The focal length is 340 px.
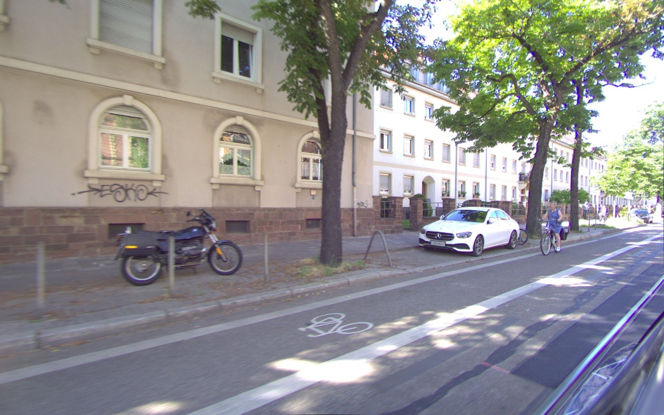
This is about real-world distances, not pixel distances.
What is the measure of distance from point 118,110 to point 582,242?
1769 centimetres

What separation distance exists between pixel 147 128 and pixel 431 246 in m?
8.95

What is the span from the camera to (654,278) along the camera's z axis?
718 centimetres

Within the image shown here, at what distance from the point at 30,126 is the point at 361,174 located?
33.8ft

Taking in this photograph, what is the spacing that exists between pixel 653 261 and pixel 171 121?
13.6 meters

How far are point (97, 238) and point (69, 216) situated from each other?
2.45 ft

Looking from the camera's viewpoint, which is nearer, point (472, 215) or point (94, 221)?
point (94, 221)

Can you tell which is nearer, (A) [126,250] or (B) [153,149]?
(A) [126,250]

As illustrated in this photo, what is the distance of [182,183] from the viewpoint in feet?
31.2

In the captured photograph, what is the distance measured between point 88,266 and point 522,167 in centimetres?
4321

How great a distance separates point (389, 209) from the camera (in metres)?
16.0

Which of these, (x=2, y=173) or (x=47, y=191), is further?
(x=47, y=191)

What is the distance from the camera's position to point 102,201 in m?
8.34

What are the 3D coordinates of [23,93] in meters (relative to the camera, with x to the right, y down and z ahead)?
(-6.52, -2.26, 7.36)

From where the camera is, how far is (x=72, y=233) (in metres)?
7.87

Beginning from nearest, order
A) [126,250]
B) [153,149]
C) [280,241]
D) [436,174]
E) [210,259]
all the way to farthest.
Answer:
1. [126,250]
2. [210,259]
3. [153,149]
4. [280,241]
5. [436,174]

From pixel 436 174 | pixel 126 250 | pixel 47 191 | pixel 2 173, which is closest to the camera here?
pixel 126 250

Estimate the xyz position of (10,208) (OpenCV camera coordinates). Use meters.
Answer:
(-6.65, 0.11, 7.21)

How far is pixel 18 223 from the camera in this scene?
728cm

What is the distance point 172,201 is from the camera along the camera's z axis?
9.36 m

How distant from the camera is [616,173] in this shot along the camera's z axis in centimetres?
2723

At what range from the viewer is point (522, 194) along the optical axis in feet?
131

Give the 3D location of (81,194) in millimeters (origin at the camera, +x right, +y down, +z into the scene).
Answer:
(-5741, -195, 8024)
